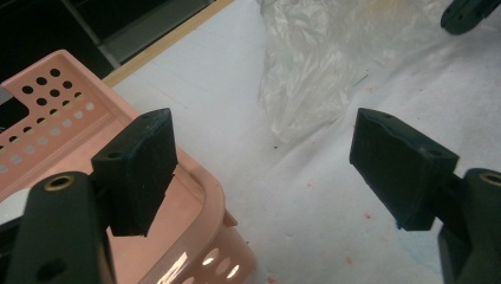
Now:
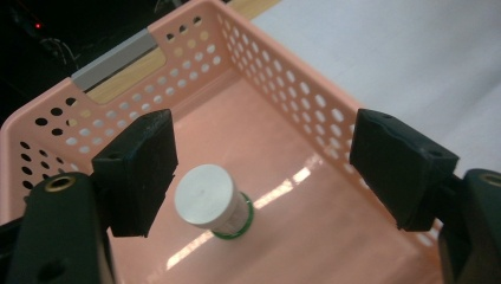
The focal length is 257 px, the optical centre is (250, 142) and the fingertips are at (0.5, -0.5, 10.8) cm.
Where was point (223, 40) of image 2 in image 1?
[90, 87]
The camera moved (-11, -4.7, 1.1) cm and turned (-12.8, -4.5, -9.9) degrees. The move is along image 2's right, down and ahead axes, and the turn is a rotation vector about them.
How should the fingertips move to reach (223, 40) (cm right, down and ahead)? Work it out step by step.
Match in image 1: (90, 87)
Lens distortion: small
With the camera's turn undone = (90, 87) rotated by (12.8, 4.5, 9.9) degrees = (121, 0)
Disparity in x = 121 - 223 = -102 px
Pixels from centre = 121 - 250 = -129 px
Depth = (focal length × move right - pixels from centre × move ahead) / disparity = (257 × (-11) - (-129) × 1.1) / (-102) = (-2827 - (-141.9)) / (-102) = -2685.1 / (-102) = 26.3 cm
Right of the camera = (x - centre x) × depth / focal length = (223 - 250) × 26.3 / 257 = -2.8 cm
Down from the camera = (y - centre y) × depth / focal length = (40 - 142) × 26.3 / 257 = -10.4 cm
Offset = (right, down, depth) - fingertips = (-2.8, -10.4, 26.3) - (0.5, -0.5, 10.8) = (-3.3, -9.9, 15.5) cm
Between the fingers? no
